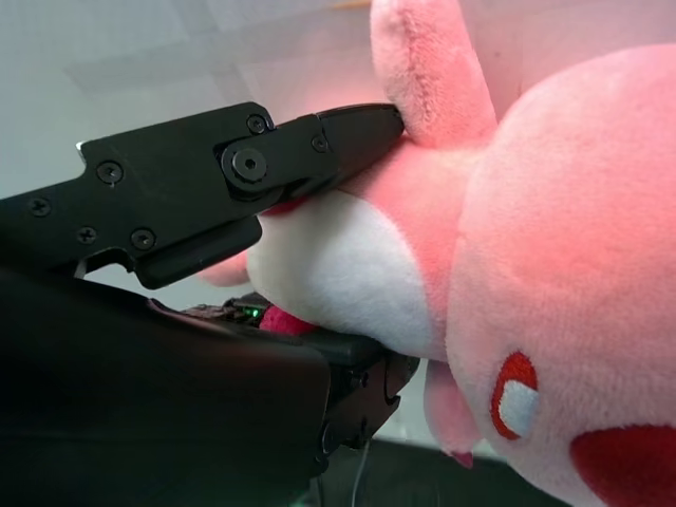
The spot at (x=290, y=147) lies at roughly 9 centimeters from the camera.
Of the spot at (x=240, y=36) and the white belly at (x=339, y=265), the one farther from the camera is the spot at (x=240, y=36).
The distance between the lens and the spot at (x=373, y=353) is 11 centimeters.
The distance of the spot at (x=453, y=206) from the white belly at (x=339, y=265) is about 3 centimeters.
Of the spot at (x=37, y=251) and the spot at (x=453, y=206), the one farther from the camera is the spot at (x=453, y=206).
